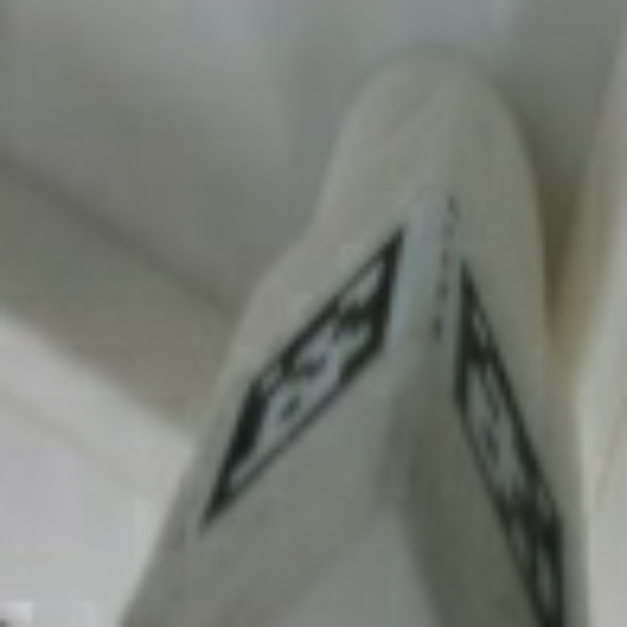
Prompt: What's the depth to the spot at pixel 252,406 (cm)?
Response: Roughly 10.2 centimetres

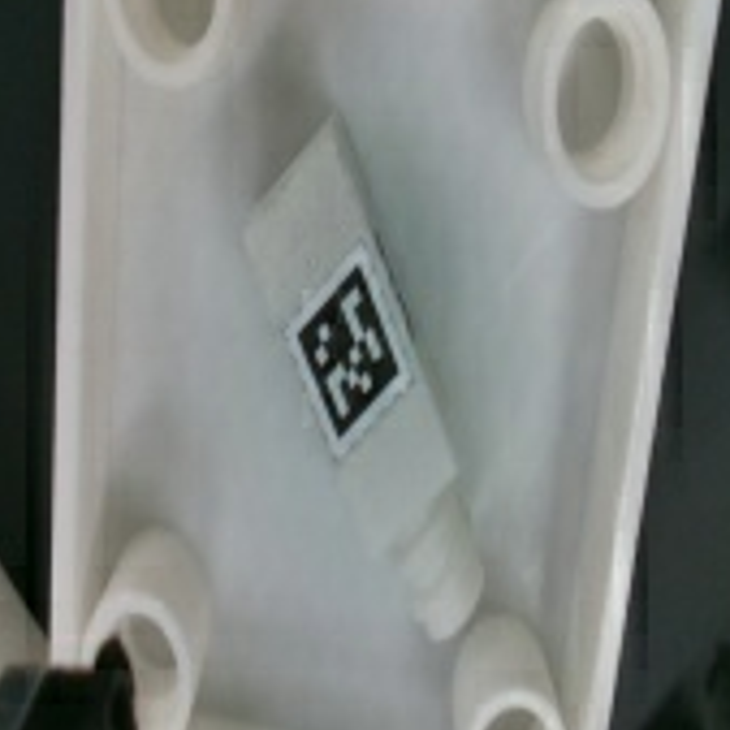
Prompt: What's the depth to the leg at 373,377 (cm)?
Response: Roughly 18.2 centimetres

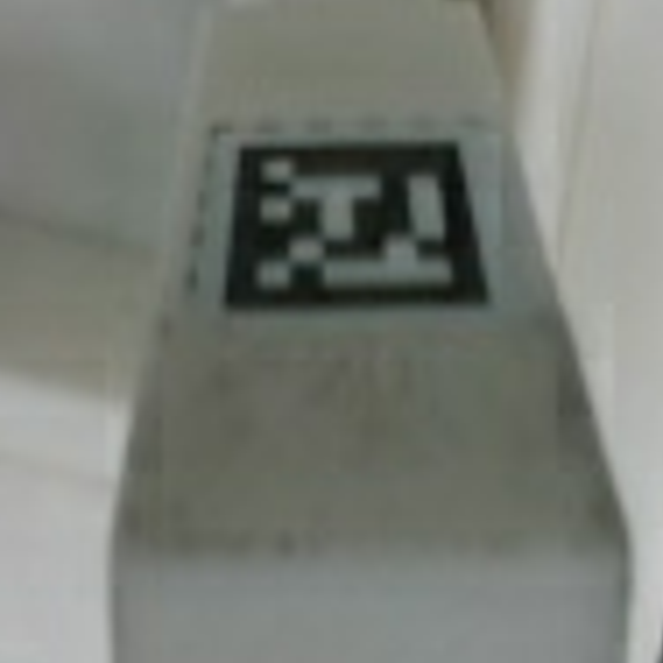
Prompt: What's the depth to the spot at pixel 433,638 (cm)?
Response: Roughly 6.2 centimetres

